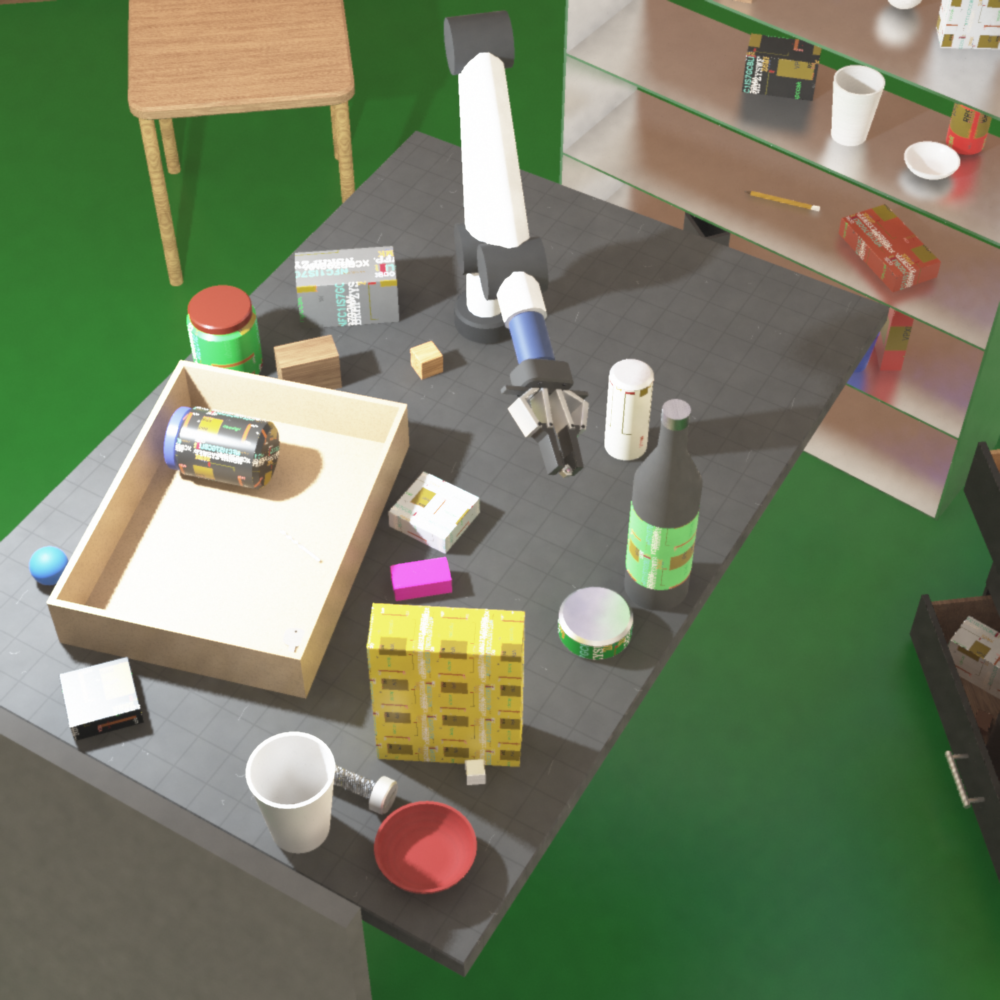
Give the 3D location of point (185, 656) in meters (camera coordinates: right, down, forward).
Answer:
(-0.354, 0.176, 1.934)

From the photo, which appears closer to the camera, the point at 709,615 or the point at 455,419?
the point at 455,419

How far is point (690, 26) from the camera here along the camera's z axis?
10.299 ft

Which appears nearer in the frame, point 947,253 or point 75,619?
point 75,619

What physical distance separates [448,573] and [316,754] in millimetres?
326

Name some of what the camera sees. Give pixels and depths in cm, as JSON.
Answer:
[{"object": "block", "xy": [427, 360], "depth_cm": 224.2}]

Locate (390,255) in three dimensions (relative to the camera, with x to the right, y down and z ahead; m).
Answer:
(-0.147, -0.328, 2.308)

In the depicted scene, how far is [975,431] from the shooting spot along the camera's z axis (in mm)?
3140

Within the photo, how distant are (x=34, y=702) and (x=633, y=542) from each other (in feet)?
2.289

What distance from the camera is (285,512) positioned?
2.109 meters

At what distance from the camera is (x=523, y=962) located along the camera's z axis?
2.655 metres

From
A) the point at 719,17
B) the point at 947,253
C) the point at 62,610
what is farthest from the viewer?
the point at 719,17

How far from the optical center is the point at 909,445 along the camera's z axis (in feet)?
11.020

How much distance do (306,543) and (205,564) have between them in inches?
4.83

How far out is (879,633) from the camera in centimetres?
306.8

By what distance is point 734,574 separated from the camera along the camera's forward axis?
10.351 ft

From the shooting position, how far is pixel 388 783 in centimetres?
181.9

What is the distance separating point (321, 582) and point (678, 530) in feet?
1.426
